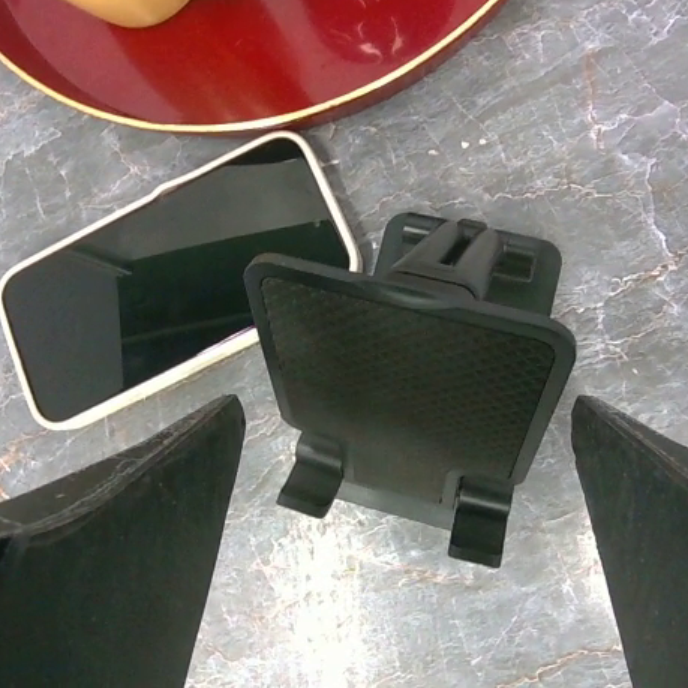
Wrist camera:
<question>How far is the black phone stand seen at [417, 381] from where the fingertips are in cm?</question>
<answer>Roughly 2.1 centimeters</answer>
